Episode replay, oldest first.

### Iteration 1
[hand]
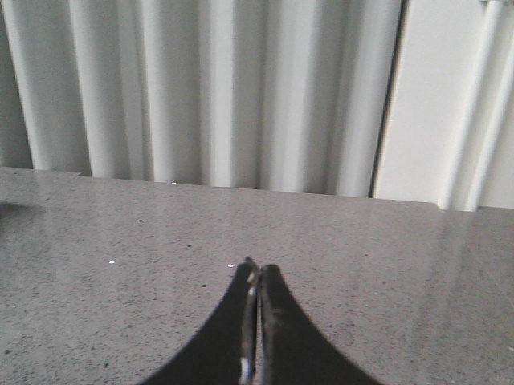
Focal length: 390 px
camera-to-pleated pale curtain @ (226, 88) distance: 68.0 cm.
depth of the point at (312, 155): 72.4 cm.

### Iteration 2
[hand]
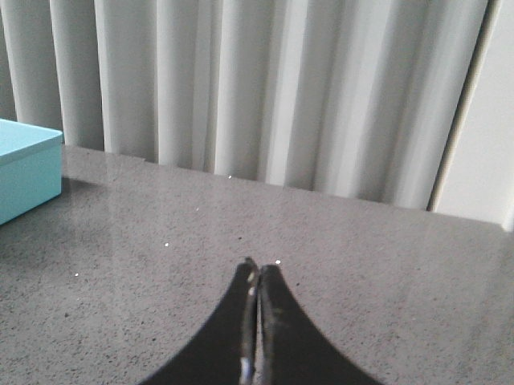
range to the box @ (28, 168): 56.6 cm.
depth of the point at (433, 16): 61.5 cm.
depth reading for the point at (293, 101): 69.1 cm.
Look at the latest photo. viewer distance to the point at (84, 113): 81.3 cm.
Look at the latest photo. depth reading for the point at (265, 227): 60.4 cm.
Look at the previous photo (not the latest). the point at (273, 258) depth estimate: 54.1 cm.
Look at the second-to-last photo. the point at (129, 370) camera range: 36.6 cm.
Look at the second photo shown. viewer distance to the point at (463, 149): 65.8 cm.
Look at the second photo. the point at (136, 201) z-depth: 64.4 cm.
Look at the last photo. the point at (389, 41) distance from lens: 62.2 cm.
